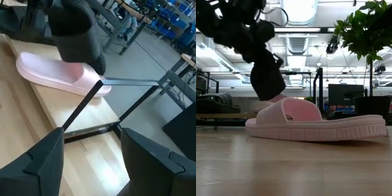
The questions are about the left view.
> Tell me how much farther the gripper must advance to line up with the pink slide at [60, 73].
a) 0.347 m
b) 0.233 m
a
> In this wrist-cam shot, is the pink slide at [60, 73] right of the fingers?
a) No
b) Yes
a
